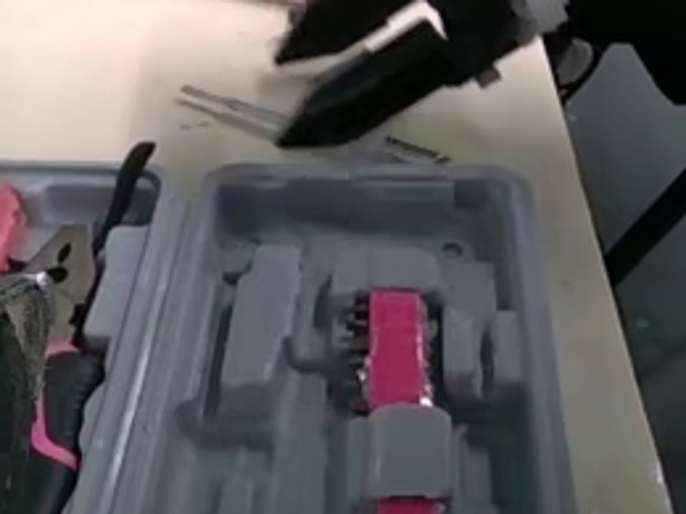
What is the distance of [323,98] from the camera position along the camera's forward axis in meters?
0.383

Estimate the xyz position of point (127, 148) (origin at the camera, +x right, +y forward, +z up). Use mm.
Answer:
(-84, 407, 43)

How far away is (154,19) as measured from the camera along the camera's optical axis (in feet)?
1.591

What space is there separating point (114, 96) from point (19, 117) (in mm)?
40

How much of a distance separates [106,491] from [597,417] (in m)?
0.138

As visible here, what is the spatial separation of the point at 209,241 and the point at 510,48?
0.417 feet

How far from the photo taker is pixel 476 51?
0.365 meters

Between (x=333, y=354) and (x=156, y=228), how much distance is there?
76 millimetres

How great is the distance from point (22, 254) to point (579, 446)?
0.187m

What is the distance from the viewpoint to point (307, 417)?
295mm

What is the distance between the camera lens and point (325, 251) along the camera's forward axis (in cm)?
34.9

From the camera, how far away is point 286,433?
0.292 meters

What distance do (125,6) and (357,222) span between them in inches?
8.02

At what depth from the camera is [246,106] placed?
425 millimetres

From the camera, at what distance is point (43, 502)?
26.6 centimetres

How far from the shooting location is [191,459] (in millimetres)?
287

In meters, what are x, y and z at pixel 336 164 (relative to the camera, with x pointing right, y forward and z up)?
(-0.002, 0.364, 0.033)

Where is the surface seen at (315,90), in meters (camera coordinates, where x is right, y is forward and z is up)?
(-0.010, 0.386, 0.062)
